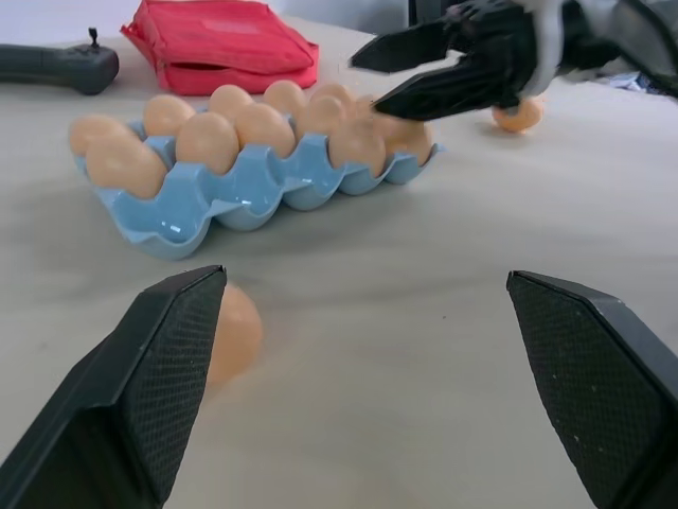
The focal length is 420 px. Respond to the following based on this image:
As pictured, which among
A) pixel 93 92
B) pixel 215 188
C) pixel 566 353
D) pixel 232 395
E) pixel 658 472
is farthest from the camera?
pixel 93 92

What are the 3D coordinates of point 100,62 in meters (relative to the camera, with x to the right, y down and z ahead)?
(-0.250, -0.205, 0.435)

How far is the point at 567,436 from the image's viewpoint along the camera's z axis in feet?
0.249

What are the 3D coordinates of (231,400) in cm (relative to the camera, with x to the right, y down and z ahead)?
(-3.9, 5.4, 15.4)

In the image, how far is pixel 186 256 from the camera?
0.750 feet

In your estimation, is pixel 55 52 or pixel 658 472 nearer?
pixel 658 472

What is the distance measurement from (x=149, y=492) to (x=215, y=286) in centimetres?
4.3

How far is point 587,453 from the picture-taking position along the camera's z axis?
0.231 feet

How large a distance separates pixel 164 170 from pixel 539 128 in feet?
1.339

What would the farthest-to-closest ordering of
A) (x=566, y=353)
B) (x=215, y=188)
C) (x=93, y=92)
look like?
(x=93, y=92) → (x=215, y=188) → (x=566, y=353)

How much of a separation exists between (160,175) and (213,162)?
3.1 centimetres

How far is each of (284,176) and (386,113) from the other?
77mm

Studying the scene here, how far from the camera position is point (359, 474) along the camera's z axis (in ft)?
0.445

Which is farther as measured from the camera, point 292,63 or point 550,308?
point 292,63

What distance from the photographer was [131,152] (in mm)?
232

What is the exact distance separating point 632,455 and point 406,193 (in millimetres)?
260

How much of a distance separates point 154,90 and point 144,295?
18.43 inches

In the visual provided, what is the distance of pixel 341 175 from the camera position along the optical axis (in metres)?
0.259

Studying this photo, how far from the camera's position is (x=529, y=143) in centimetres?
42.1

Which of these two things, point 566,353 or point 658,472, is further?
point 566,353

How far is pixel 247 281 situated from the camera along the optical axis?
215 millimetres

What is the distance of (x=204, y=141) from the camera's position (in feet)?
0.784

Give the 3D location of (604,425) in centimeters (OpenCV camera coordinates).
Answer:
(4.4, 2.8, 6.7)
